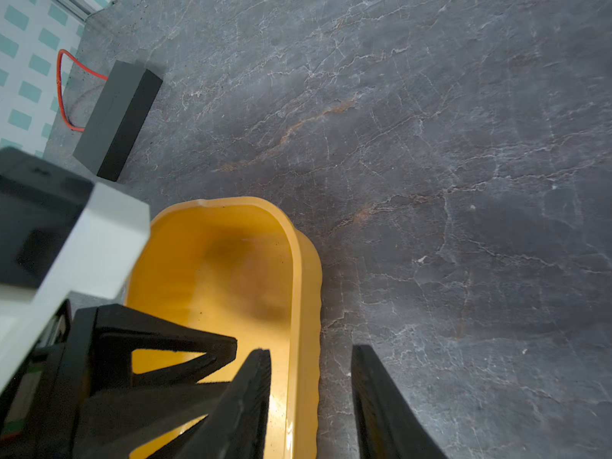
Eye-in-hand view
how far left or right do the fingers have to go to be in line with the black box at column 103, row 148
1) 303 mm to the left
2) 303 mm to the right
1
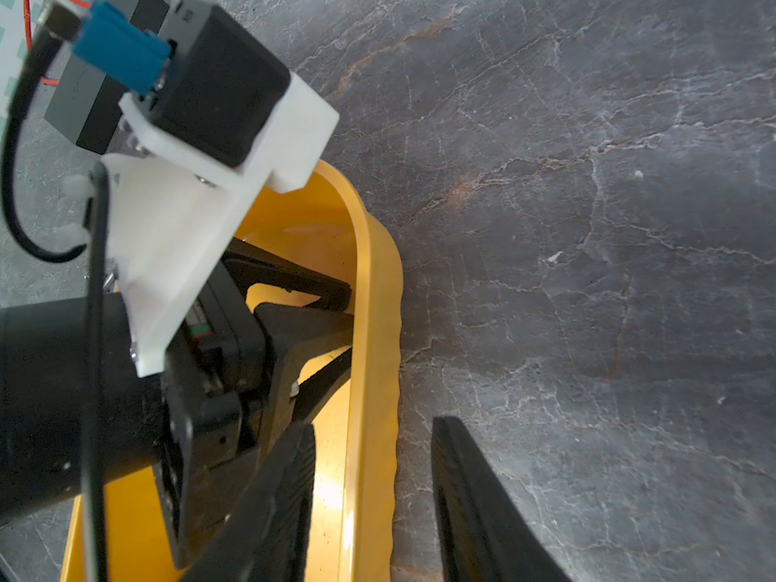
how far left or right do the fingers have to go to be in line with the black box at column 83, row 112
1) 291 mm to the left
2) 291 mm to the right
1
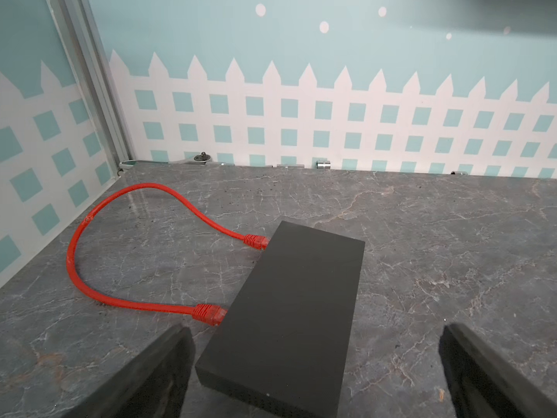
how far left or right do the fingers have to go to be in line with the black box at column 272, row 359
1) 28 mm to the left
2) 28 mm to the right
1
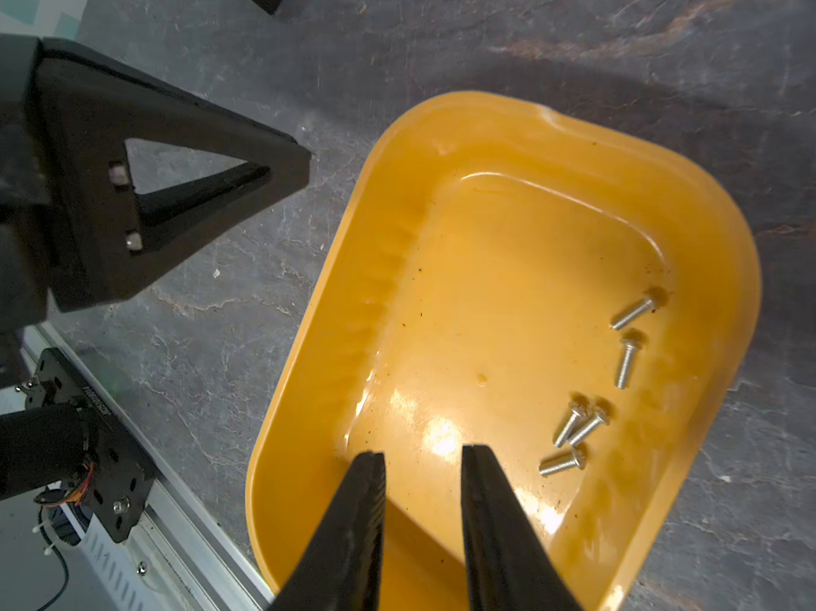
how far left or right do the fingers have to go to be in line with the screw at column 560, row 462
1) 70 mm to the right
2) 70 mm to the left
1
